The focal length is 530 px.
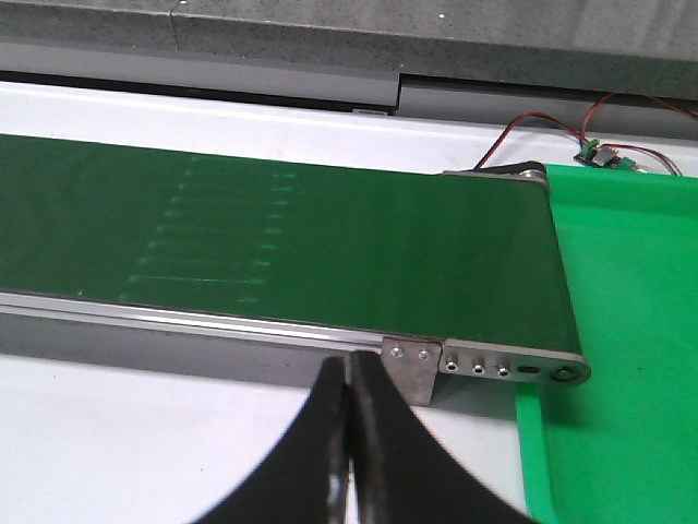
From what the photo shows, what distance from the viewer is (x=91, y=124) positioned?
1.688 feet

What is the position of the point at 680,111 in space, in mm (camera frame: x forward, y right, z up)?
(495, 300, 127)

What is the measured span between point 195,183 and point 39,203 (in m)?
0.099

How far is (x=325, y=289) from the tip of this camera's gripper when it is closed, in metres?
0.195

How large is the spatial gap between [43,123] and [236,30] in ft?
0.692

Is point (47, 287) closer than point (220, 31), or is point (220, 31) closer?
point (47, 287)

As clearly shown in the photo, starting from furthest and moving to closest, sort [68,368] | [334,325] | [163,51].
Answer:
[163,51] → [68,368] → [334,325]

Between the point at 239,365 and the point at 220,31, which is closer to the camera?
the point at 239,365

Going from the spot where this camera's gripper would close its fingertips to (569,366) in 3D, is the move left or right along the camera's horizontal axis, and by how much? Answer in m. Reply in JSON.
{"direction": "right", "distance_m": 0.114}

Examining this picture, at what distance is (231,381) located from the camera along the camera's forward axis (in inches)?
13.71

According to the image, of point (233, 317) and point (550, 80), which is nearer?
point (233, 317)

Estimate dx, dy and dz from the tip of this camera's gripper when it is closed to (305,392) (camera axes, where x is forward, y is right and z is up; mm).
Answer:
(228, -31, -60)

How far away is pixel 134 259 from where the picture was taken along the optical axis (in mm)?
323

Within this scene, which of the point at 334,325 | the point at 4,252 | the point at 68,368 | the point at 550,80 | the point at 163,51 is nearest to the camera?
the point at 334,325

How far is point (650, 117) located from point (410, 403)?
14.42 inches

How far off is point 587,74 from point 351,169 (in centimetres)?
23.9

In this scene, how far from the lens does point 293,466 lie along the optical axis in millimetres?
73

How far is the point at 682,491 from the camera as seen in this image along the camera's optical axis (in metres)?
0.298

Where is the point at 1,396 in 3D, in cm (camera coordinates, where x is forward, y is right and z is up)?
(33.9, -22.1, -9.2)

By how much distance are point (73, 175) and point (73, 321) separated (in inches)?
4.45

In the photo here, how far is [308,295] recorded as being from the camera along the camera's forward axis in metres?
0.308

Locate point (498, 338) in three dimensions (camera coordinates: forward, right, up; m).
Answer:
(0.291, 0.079, -0.048)

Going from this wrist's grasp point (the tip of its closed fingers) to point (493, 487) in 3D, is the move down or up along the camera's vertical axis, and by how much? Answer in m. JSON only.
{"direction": "down", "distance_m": 0.102}

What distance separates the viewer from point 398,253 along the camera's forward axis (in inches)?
13.01

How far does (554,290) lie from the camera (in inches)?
12.30

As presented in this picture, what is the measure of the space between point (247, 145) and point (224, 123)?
0.042 meters

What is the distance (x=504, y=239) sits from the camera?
1.114 ft
